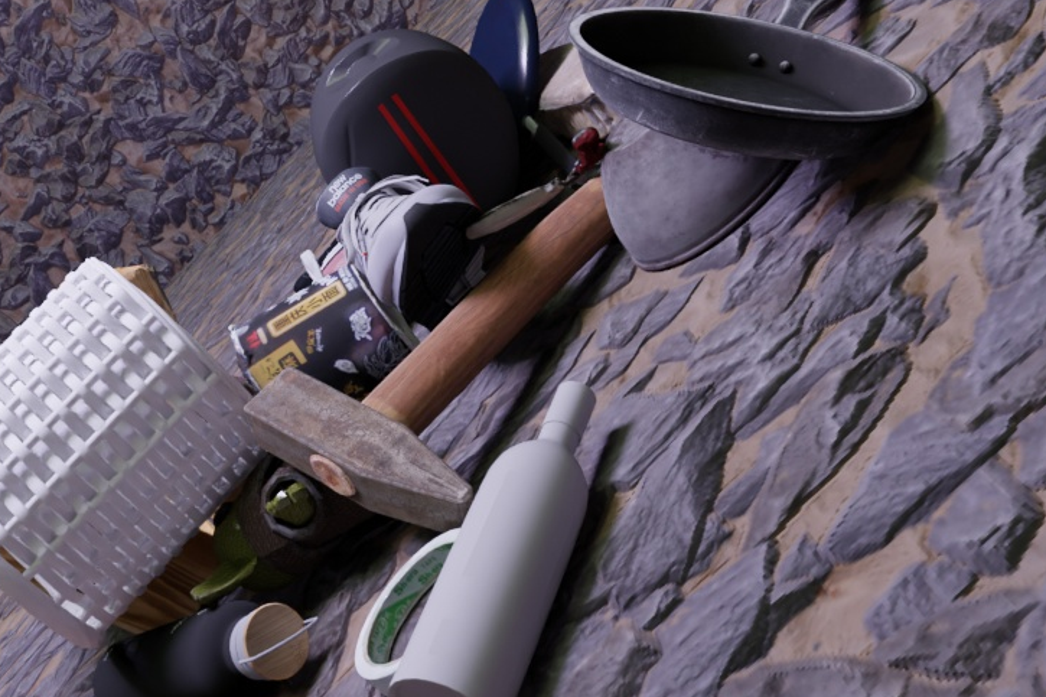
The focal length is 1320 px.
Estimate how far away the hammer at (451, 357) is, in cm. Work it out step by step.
Edges: (257, 442), (610, 222)
Actual size across the view ≈ 26.2 cm
Size in the image = √((610 - 257)² + (442 - 222)²) = 416 px
Distance = focal length × actual size / size in the image = 1320 × 26.2 / 416 = 83.1 cm
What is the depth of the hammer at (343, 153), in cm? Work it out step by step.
Edges: (424, 34), (323, 273)
Actual size across the view ≈ 27.7 cm
Size in the image = √((424 - 323)² + (273 - 34)²) = 259 px
Distance = focal length × actual size / size in the image = 1320 × 27.7 / 259 = 141.2 cm
